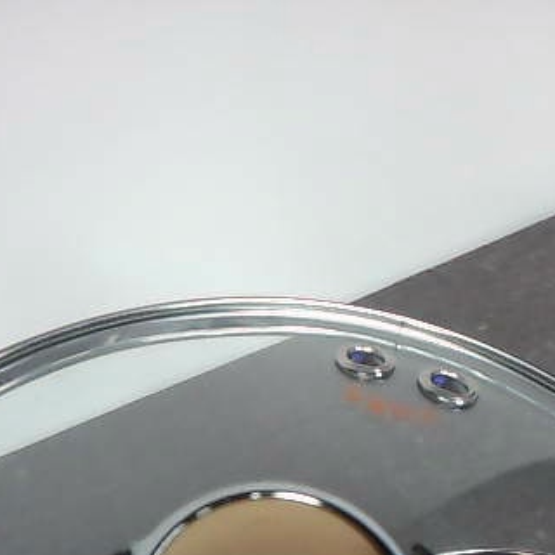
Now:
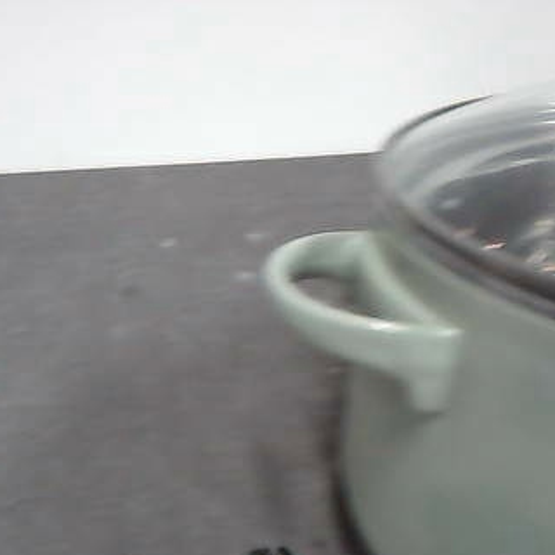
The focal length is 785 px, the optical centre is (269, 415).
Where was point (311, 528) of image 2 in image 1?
out of view
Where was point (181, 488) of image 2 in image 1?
out of view
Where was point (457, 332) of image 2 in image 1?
out of view
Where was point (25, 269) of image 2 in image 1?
out of view
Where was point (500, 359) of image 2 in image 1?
out of view
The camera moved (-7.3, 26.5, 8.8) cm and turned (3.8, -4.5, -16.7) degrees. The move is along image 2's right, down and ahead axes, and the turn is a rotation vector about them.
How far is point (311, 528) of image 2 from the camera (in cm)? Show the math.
Match in image 1: out of view, so can't triangulate
Estimated depth ≈ 31.5 cm
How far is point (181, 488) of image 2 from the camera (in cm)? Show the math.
Match in image 1: out of view, so can't triangulate
Estimated depth ≈ 33.8 cm
